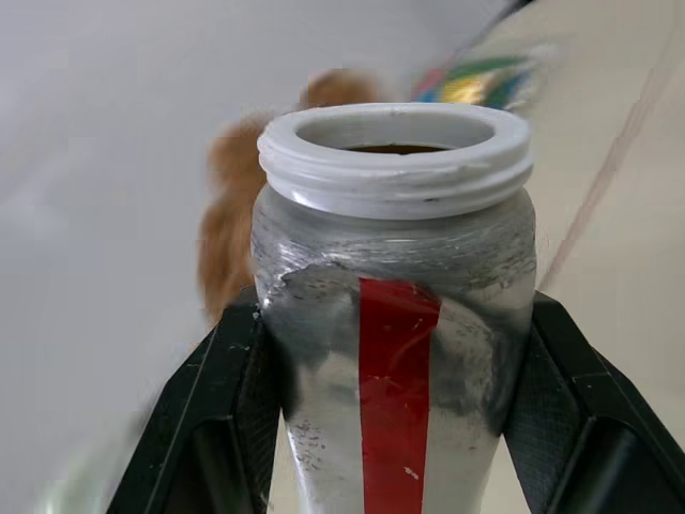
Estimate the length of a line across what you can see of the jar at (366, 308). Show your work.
Real size ≈ 4.4 cm
Edge pixels: (262, 308), (531, 308)
Size in pixels = 531 − 262 = 269 px
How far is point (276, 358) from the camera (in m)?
0.075
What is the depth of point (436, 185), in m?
0.054
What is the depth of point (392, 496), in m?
0.079
